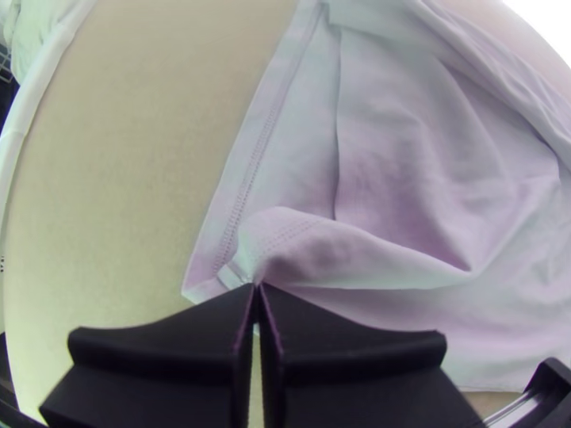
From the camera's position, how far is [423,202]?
0.493 feet

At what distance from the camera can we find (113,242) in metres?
0.139

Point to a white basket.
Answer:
(9, 167)

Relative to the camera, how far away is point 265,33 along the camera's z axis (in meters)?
0.163

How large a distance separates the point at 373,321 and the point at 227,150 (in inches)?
5.06

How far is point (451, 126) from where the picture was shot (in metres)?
0.162

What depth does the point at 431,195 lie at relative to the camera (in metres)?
0.151

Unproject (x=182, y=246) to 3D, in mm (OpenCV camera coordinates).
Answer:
(-57, 18, 143)

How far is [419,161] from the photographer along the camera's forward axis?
153 mm

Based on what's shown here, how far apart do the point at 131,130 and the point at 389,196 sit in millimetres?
163

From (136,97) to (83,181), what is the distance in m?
0.066

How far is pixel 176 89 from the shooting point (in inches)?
6.00

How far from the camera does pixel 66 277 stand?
0.132m

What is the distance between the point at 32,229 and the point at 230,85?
0.565 ft

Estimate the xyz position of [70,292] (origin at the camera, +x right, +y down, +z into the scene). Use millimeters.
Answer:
(-137, 51, 131)
